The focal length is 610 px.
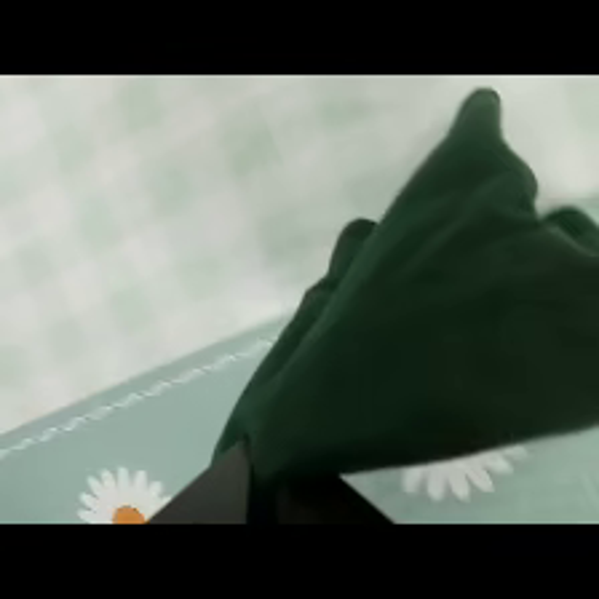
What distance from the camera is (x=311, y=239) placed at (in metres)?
0.505

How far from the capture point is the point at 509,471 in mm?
476

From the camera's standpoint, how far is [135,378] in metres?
0.584

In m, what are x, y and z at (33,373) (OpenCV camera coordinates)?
(-0.229, 0.041, 0.620)

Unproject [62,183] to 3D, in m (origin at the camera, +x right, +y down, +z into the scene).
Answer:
(-0.184, -0.140, 0.571)

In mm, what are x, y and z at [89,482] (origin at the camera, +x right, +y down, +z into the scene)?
(-172, 152, 620)

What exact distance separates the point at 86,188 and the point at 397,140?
281 millimetres

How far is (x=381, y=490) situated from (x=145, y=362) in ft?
0.798

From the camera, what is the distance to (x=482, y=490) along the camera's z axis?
48.6cm

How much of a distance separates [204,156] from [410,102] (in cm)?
17.3

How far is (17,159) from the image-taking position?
0.585 m

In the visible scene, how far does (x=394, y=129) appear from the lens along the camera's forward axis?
0.468 metres

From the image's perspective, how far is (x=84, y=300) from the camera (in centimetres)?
58.7

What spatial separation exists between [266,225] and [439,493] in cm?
26.3

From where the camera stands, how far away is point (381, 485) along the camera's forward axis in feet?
1.689

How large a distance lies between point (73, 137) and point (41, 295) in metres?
0.153

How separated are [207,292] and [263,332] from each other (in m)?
0.063

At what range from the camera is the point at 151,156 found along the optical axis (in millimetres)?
537
